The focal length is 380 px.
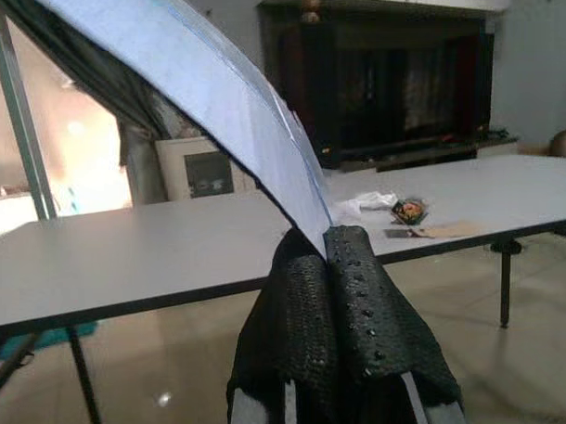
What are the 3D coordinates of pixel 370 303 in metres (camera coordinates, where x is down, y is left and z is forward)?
(0.016, -0.015, 0.064)

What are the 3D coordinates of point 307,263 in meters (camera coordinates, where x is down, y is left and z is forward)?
(0.010, -0.005, 0.074)

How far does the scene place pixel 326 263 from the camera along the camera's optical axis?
0.251 feet

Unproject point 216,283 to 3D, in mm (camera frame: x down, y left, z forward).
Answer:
(99, 92, 529)

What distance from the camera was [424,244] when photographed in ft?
1.940

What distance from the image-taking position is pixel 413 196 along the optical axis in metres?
0.898

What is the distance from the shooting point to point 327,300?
66 millimetres

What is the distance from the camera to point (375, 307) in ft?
0.207

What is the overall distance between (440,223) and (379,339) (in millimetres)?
682

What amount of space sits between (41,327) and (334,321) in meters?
0.531

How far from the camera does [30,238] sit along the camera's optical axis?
0.874 metres

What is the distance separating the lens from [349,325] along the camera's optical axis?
61mm

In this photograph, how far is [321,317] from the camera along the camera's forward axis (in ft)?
0.206

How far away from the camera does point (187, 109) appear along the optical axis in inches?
2.49
